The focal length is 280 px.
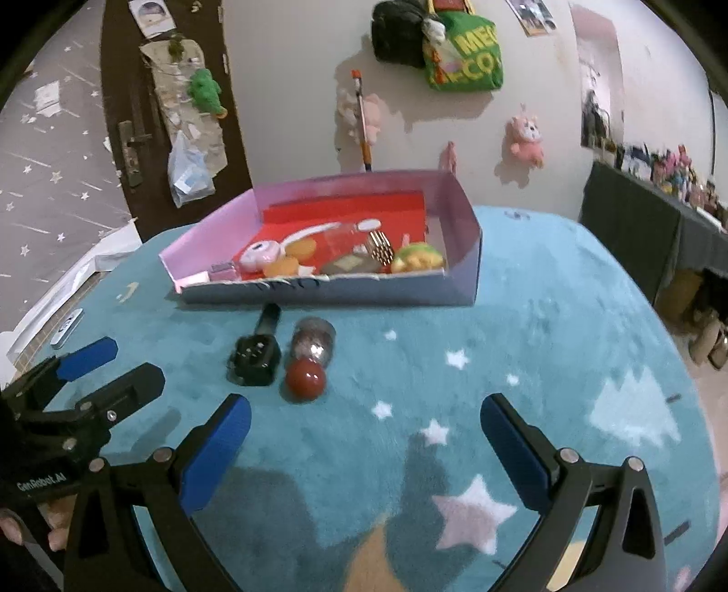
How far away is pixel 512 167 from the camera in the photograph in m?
1.056

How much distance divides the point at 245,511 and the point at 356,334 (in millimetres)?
148

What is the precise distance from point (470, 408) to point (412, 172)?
322mm

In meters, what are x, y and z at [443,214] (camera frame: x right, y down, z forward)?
(0.115, -0.148, 0.374)

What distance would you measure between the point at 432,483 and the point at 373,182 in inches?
14.57

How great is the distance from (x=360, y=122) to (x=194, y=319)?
1117mm

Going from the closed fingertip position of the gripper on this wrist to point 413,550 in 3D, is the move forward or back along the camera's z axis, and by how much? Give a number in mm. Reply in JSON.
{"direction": "back", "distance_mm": 33}

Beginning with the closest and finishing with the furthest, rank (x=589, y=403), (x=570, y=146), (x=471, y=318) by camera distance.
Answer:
(x=589, y=403)
(x=471, y=318)
(x=570, y=146)

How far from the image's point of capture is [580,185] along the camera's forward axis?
0.989 meters

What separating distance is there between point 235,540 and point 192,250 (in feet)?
1.010

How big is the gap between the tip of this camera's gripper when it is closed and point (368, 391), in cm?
4.6

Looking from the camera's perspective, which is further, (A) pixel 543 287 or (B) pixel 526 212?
(B) pixel 526 212

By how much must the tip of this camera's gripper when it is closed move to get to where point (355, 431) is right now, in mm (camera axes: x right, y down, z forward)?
(-6, 30, 23)

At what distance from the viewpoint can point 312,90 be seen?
98.2 cm

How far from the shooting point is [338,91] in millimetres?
978

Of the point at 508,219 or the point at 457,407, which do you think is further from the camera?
the point at 508,219

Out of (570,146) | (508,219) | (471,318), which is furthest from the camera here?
(570,146)

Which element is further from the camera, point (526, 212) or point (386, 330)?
point (526, 212)

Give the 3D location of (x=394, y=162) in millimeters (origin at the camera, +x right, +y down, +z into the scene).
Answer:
(141, -727, 1178)

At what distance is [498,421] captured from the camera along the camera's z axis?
9.1 centimetres

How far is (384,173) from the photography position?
14.03 inches

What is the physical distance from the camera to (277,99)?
1.022 meters

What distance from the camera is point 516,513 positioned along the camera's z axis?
0.099 m

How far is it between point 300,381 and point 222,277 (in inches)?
7.12

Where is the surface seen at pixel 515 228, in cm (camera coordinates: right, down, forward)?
(21.0, -12.2, 33.3)

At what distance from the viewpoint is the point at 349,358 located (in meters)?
0.196

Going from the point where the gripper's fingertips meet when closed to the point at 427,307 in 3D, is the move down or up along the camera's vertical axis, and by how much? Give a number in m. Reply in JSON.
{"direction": "up", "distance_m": 0.044}
